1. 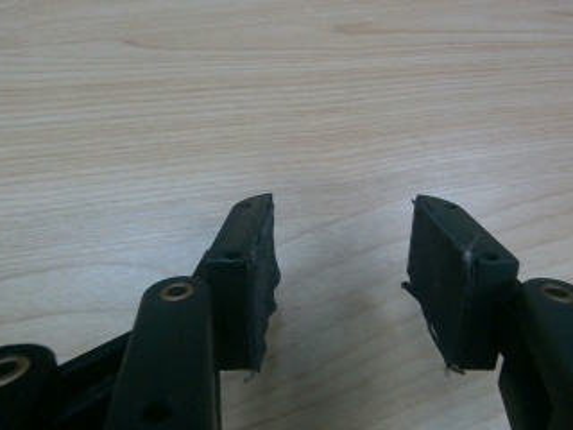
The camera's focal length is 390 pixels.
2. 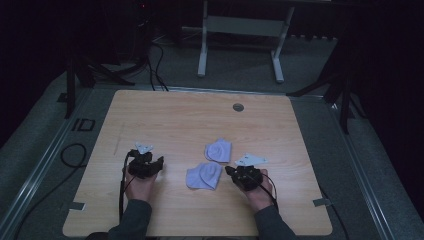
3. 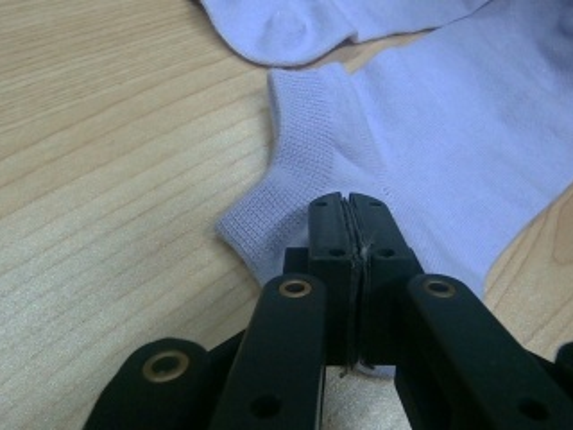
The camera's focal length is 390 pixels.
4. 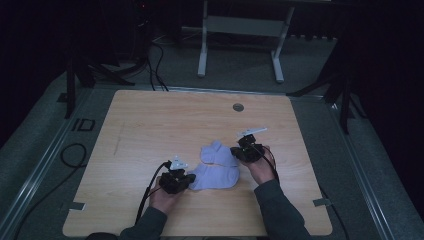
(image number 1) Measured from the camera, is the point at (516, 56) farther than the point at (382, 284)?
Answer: Yes
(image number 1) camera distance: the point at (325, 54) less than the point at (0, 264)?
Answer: No
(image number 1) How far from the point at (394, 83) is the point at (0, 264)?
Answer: About 15.5 centimetres, straight-line.
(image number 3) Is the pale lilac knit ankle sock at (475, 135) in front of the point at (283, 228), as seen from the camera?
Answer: No
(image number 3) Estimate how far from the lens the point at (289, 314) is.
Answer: 6.2 centimetres from the camera.
